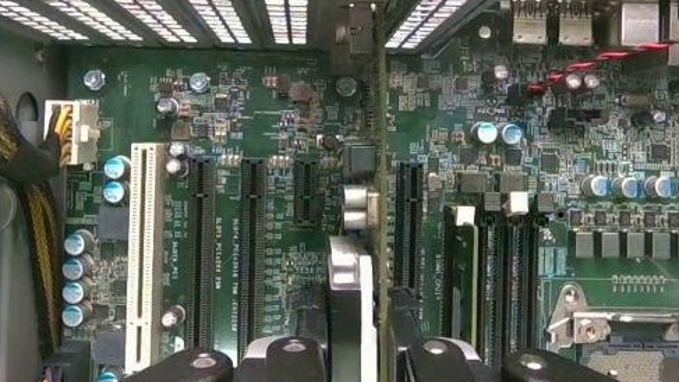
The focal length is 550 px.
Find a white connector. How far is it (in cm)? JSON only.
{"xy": [85, 113], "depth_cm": 20.3}
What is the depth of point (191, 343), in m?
0.213
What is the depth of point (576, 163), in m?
0.222
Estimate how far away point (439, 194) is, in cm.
22.0
